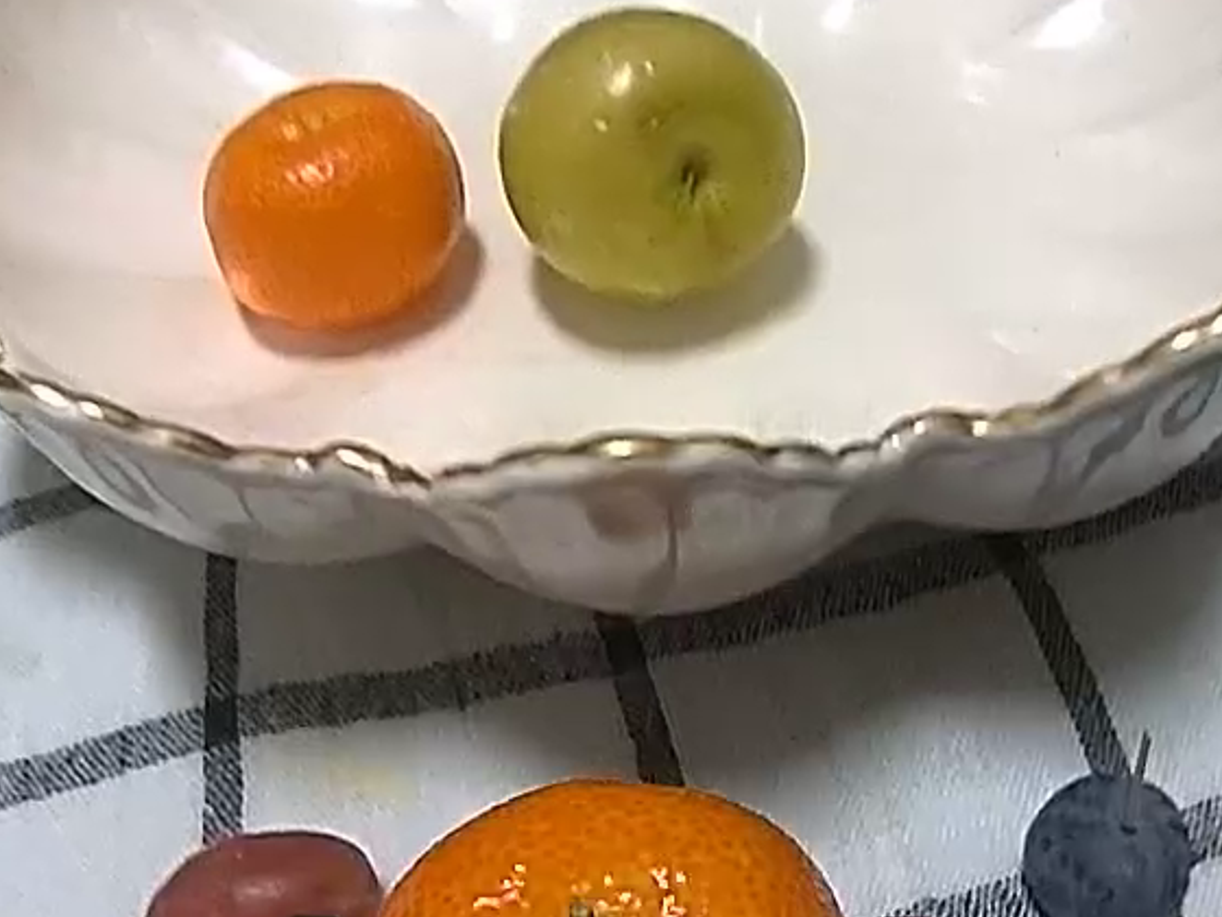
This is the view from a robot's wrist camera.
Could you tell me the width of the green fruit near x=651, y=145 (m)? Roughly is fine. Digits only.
0.05
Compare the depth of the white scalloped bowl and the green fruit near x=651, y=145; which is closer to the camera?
green fruit
